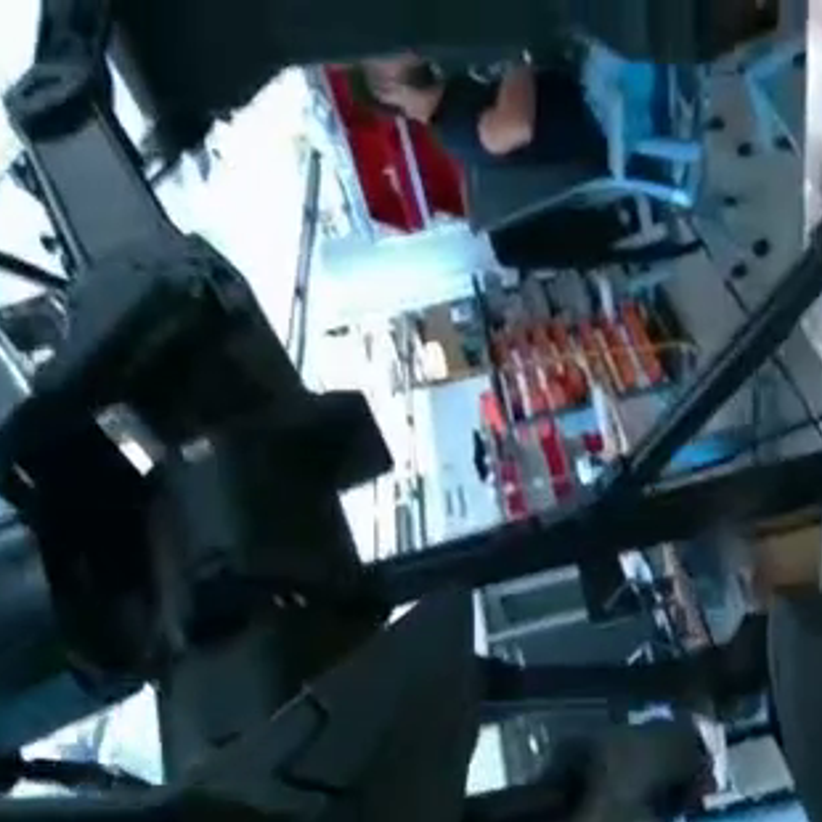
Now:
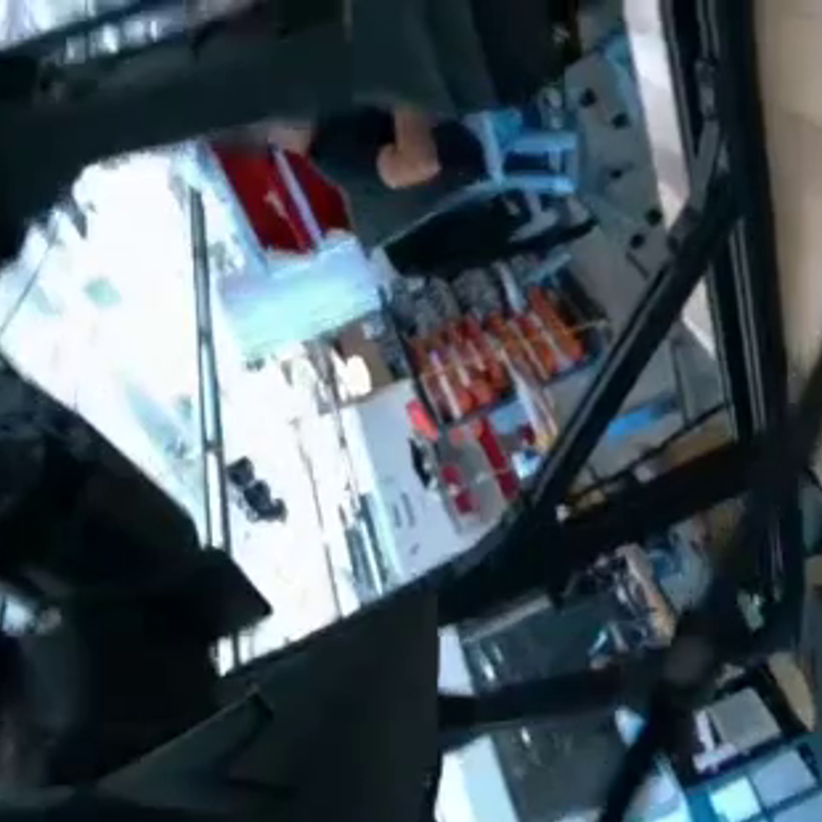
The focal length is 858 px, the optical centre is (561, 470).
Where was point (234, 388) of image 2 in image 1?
[316, 350]
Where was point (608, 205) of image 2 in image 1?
[717, 230]
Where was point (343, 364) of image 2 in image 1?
[422, 347]
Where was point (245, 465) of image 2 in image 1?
hidden
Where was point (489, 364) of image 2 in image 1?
[568, 369]
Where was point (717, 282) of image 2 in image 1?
out of view
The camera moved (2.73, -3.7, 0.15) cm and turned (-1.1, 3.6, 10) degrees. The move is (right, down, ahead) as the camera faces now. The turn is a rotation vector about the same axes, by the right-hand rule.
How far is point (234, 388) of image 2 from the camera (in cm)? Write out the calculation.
Match in image 1: (316, 350)
Lens distortion: small
Corrected for the turn = (316, 350) rotated by (1.1, -3.6, -10) degrees = (237, 381)
Disparity in y = 381 − 388 = -7 px, too small to triangulate
Estimated depth ≈ 462.9 cm
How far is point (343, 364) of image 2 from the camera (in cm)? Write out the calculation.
Match in image 1: (422, 347)
Lens distortion: small
Corrected for the turn = (422, 347) rotated by (1.1, -3.6, -10) degrees = (345, 360)
Disparity in y = 360 − 364 = -4 px, too small to triangulate
Estimated depth ≈ 480.4 cm
